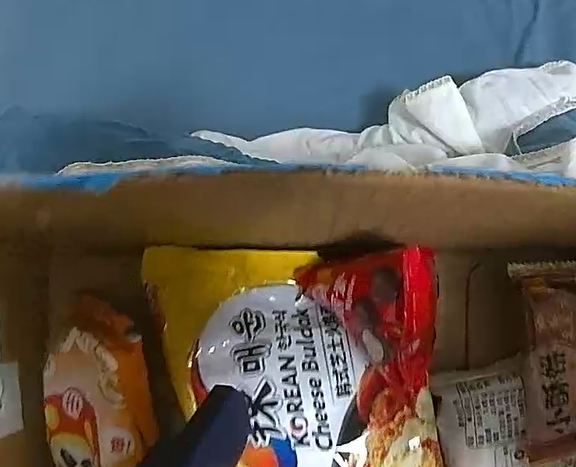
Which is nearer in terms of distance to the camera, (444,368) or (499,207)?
(499,207)

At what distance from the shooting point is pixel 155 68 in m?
0.599

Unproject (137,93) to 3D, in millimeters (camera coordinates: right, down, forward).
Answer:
(-206, -181, 595)

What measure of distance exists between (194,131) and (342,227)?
0.476 meters

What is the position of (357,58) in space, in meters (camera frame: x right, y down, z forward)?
(0.083, -0.232, 0.604)

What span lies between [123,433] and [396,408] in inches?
4.13

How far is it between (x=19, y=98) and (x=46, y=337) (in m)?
0.521

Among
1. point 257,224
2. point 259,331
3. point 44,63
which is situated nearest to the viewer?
point 257,224

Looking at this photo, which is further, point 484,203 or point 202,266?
point 202,266

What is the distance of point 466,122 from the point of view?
48.6cm

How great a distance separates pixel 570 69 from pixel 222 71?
44.6 cm

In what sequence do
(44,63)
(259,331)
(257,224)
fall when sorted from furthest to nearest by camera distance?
1. (44,63)
2. (259,331)
3. (257,224)

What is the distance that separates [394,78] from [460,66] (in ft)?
0.318

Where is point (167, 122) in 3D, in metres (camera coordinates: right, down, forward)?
(-0.159, -0.140, 0.594)

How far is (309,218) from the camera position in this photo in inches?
5.71

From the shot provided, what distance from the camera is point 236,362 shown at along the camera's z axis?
0.588 ft

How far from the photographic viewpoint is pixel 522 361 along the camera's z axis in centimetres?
18.5

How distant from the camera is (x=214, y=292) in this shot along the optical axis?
0.615 ft

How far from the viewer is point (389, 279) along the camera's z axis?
0.144 meters

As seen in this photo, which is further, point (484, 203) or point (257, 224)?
point (257, 224)

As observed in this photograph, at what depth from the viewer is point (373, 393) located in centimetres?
17.6

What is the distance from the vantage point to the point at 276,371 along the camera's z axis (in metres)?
0.177

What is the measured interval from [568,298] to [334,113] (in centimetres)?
45.9
